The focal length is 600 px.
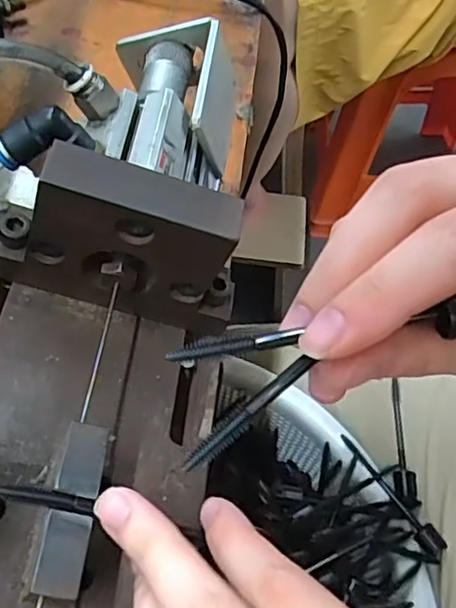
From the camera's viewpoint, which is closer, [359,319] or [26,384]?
[359,319]

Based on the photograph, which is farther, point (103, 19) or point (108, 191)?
point (103, 19)

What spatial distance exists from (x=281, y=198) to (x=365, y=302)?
2.924 feet

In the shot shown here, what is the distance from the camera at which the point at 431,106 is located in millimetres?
1387

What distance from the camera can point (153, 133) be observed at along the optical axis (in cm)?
22.5

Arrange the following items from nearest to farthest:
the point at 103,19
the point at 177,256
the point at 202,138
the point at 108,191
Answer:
the point at 108,191 → the point at 177,256 → the point at 202,138 → the point at 103,19

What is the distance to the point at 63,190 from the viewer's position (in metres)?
0.193

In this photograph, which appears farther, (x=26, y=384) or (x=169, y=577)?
(x=26, y=384)

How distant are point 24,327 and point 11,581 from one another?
0.089m

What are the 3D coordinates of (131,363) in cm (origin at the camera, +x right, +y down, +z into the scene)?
(-4.0, 2.4, 24.8)

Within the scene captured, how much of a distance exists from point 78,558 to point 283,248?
32.57 inches

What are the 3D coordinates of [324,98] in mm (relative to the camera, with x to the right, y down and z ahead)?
(126, -269, 778)

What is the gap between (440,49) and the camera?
29.56 inches

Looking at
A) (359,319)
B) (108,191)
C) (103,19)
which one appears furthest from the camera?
(103,19)

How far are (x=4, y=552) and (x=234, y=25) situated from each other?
1.184ft

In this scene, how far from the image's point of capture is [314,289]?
0.164 metres

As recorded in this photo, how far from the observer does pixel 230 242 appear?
208mm

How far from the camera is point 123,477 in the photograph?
228mm

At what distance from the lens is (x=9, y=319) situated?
23.8 cm

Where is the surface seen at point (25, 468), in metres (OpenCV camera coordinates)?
(-0.072, 0.058, 0.216)

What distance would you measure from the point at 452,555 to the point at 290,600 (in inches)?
11.22

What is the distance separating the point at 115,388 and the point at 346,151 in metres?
0.930

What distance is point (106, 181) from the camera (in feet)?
0.654
